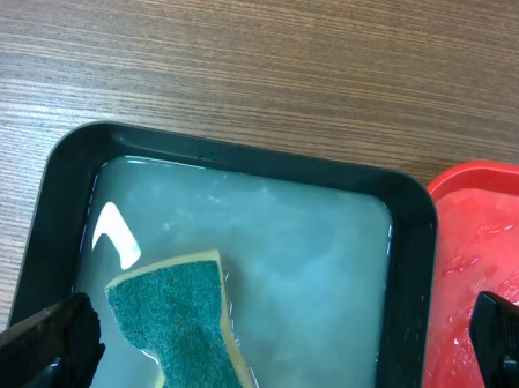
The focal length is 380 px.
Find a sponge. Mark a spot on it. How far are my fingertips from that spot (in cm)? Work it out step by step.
Where the fingertips would meet: at (281, 313), depth ≈ 9.5 cm
Sponge: at (167, 299), depth ≈ 17.6 cm
Ahead = object depth - fingertip depth = 17.6 - 9.5 = 8.1 cm
Right of the fingertips ≈ -5.5 cm
Down from the fingertips ≈ 2.2 cm
Straight-line distance = sqrt(ahead^2 + right^2 + down^2) = sqrt(8.1^2 + (-5.5)^2 + 2.2^2) = 10.0 cm
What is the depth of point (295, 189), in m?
0.218
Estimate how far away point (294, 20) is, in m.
0.238
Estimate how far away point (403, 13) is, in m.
0.246
